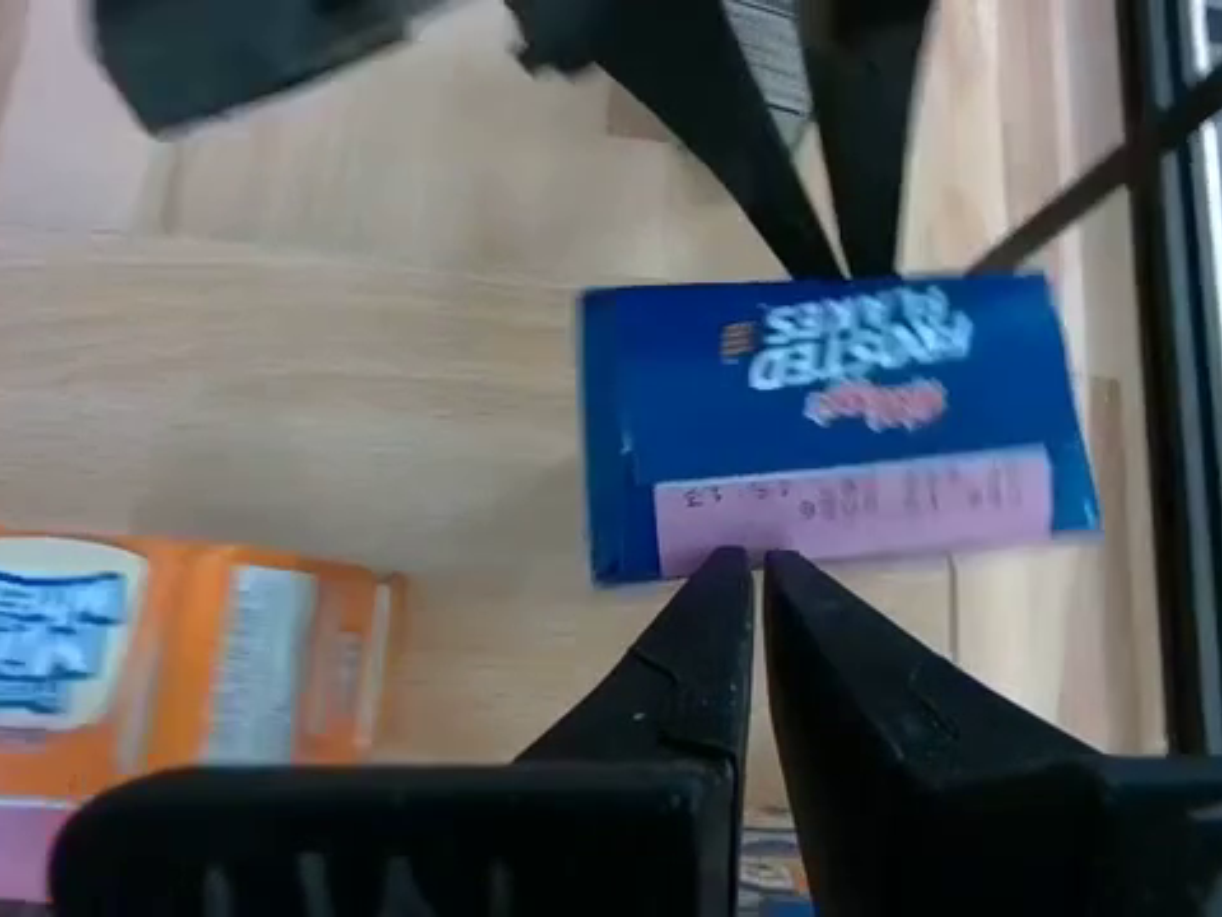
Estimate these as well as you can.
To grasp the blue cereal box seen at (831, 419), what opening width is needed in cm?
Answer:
3.9
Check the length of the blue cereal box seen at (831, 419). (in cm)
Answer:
6.9
